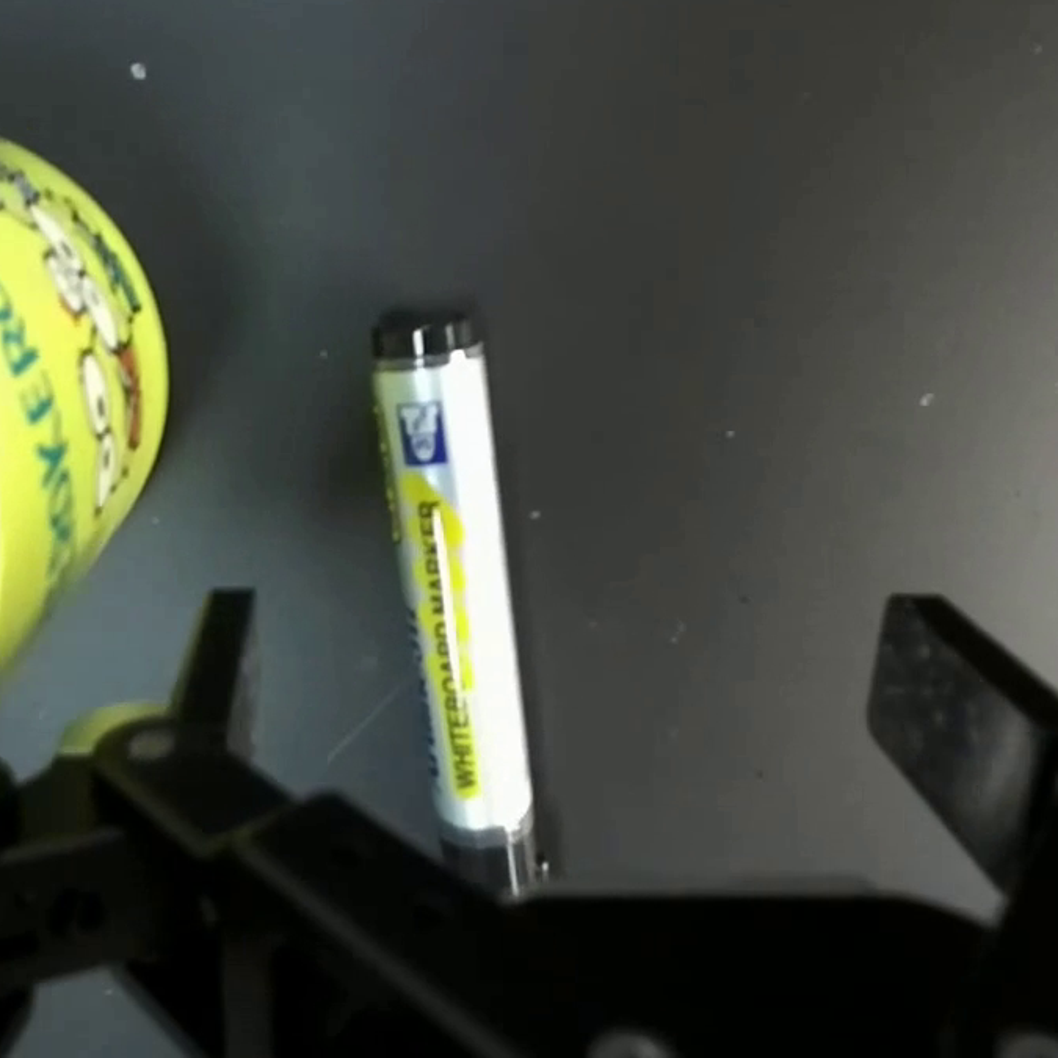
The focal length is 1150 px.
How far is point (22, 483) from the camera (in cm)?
11.7
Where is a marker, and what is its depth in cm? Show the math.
Position in the image: (433, 405)
Opposite edges: (409, 607), (509, 596)
Size in the image = √((509 - 409)² + (607 - 596)²) = 101 px
Actual size ≈ 1.7 cm
Depth = focal length · actual size / size in the image = 1150 · 1.7 / 101 = 19.4 cm
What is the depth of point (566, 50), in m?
0.19
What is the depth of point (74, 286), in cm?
15.1
